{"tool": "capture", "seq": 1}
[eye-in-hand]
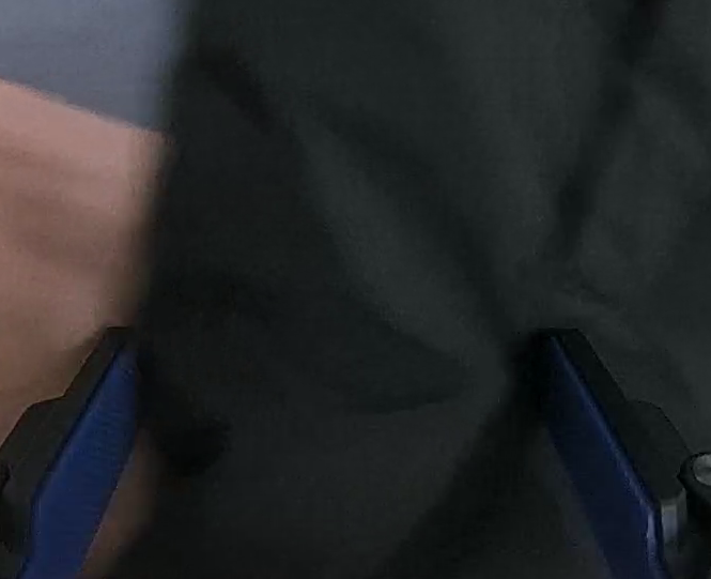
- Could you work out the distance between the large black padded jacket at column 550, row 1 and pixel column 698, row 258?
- about 63 millimetres
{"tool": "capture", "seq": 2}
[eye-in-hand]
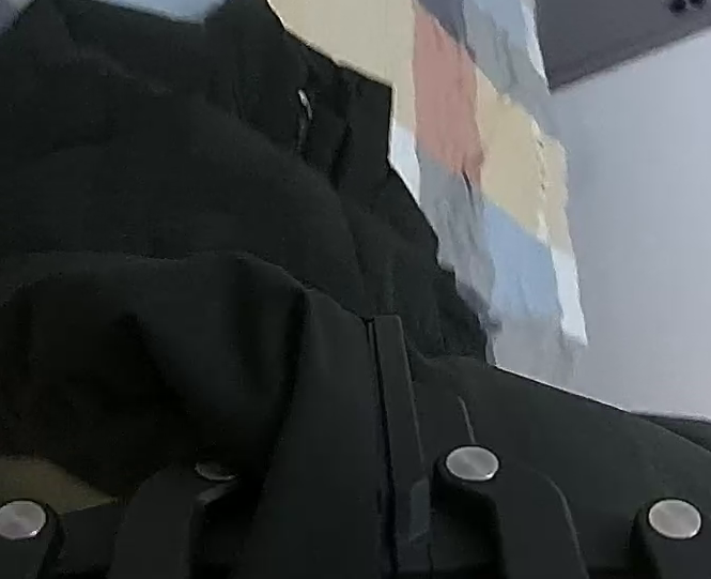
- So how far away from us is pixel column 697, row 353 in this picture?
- about 1458 millimetres
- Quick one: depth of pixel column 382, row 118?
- about 596 millimetres
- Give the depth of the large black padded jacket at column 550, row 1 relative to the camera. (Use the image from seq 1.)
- about 105 millimetres
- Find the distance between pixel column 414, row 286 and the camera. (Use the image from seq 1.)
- about 110 millimetres
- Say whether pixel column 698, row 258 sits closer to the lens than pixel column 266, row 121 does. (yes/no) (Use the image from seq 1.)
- no
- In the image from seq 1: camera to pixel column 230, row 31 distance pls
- about 99 millimetres
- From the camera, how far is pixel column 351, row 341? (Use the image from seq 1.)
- about 110 millimetres
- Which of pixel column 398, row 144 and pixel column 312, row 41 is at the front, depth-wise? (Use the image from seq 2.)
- pixel column 312, row 41
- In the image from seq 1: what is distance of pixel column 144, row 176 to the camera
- about 101 millimetres
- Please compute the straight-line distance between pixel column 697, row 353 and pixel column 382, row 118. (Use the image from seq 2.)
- about 1224 millimetres
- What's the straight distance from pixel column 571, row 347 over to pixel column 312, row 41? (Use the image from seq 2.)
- about 712 millimetres
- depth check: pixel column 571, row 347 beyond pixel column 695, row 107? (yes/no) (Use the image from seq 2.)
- no
